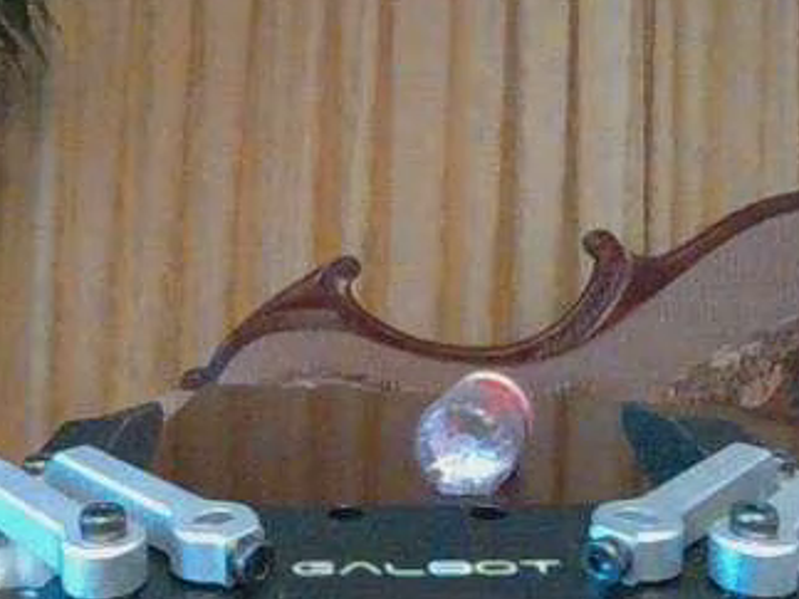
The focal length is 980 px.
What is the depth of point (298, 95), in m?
2.693
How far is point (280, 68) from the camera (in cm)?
270.7
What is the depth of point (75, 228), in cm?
271.3
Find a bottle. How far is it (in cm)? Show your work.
Position in the image: (471, 436)
Edges: (438, 397), (511, 471)
Apparent span = √((511 − 438)² + (471 − 397)²) = 104 px
Real span ≈ 6.5 cm
Distance = focal length × real span / apparent span = 980 × 6.5 / 104 = 61.2 cm
